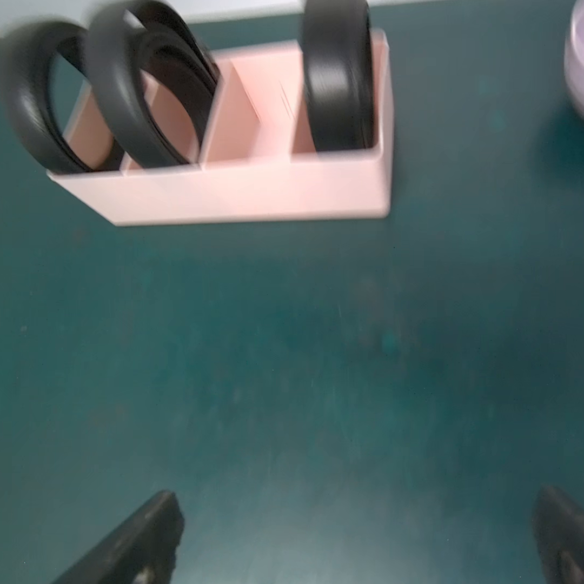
Estimate how much forward motion is left before the fingertips come level with the belt at (28, 50). 26.2 centimetres.
Do you need to move left to be aligned with the belt at (28, 50)? Yep.
Which vertical adjustment, up or down in the camera picture, aims the jaws straight at the belt at (28, 50)? Up.
